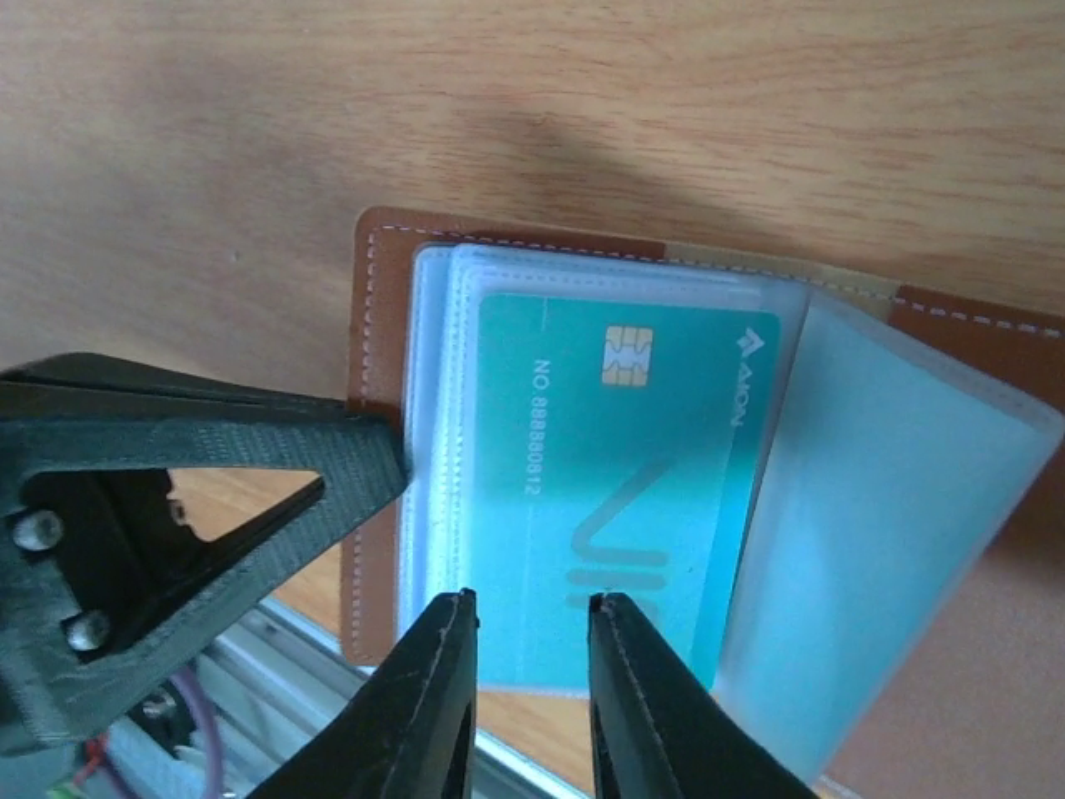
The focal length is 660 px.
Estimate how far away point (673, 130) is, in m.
0.128
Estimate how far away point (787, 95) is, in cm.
11.6
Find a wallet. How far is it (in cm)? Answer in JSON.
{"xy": [882, 500], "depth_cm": 9.8}
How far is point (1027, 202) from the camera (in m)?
0.102
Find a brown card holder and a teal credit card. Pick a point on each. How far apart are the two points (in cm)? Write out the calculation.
Brown card holder: pixel (977, 694), depth ≈ 12.2 cm
Teal credit card: pixel (623, 415), depth ≈ 12.0 cm
Difference across the image ≈ 8.6 cm
Depth difference = 12.2 - 12.0 = 0.2 cm
Straight-line distance = sqrt(difference across the image^2 + depth difference^2) = sqrt(8.6^2 + 0.2^2) = 8.6 cm
